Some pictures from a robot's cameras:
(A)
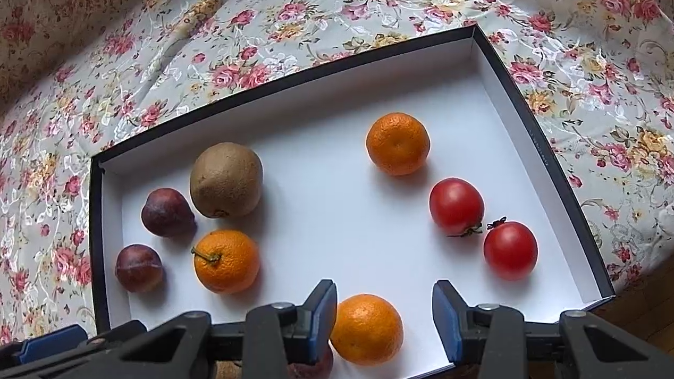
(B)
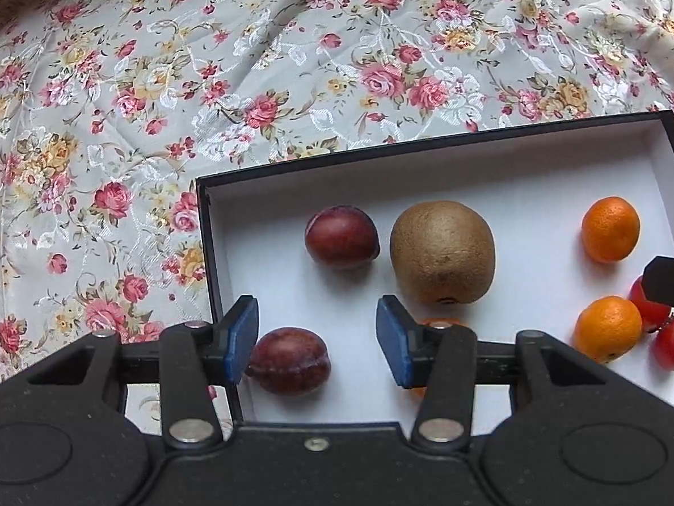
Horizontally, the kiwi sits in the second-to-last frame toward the left.
